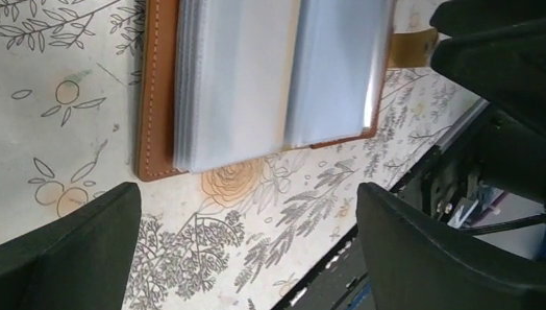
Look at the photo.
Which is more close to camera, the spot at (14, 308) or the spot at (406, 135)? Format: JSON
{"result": "spot at (14, 308)"}

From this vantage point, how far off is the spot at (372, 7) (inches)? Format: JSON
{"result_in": 9.2}

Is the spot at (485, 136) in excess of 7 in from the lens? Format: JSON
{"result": true}

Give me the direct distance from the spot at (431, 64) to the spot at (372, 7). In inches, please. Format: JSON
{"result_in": 2.1}

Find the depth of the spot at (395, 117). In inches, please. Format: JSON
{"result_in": 12.2}

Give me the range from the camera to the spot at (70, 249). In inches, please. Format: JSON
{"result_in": 3.6}

